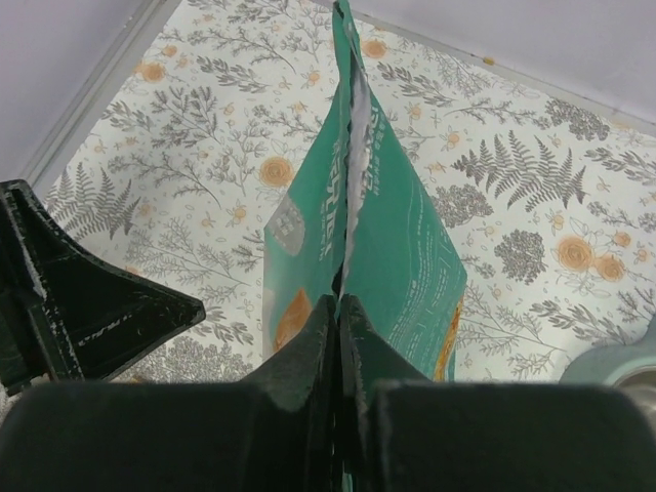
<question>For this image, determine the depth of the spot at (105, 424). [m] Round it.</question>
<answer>It's about 0.03 metres away.</answer>
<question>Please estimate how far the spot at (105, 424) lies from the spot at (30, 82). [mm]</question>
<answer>approx 686 millimetres</answer>
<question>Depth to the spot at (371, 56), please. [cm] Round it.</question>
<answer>Maybe 58 centimetres.</answer>
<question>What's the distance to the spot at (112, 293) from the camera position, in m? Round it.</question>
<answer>That's 0.23 metres.</answer>
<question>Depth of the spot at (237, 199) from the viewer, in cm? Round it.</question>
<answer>That's 54 centimetres.</answer>
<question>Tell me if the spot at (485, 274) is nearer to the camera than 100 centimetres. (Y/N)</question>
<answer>Y</answer>
